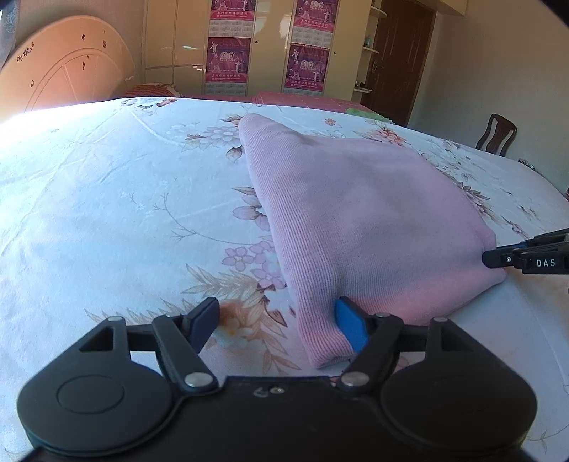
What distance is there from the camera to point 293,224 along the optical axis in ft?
0.553

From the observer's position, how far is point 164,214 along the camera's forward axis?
207mm

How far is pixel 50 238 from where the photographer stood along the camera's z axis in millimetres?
164

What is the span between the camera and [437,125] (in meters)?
2.722

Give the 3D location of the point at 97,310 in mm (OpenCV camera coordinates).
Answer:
(-112, 42, 134)

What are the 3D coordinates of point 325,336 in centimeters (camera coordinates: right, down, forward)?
(2.5, 5.1, 13.7)

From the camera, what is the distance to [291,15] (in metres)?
1.722

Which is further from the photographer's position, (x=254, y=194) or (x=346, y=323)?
(x=254, y=194)

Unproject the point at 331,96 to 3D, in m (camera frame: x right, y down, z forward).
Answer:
(0.533, -1.464, 2.363)

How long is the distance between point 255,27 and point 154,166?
7.707 feet

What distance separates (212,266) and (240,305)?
37 millimetres

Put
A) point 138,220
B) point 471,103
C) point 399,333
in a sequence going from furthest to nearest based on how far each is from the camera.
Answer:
point 471,103 > point 138,220 > point 399,333

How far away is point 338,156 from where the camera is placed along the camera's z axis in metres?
0.239

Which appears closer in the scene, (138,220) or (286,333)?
(286,333)

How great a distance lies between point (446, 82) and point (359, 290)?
360.0cm

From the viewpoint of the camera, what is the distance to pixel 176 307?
0.148 m

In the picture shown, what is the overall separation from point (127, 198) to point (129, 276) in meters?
0.094

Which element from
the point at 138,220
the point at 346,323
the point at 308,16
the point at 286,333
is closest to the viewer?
the point at 346,323

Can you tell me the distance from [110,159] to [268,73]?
2351 mm

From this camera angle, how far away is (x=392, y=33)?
7.302 feet

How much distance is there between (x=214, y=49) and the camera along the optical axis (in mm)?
1847

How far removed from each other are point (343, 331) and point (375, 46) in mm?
3410

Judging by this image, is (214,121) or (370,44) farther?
(370,44)
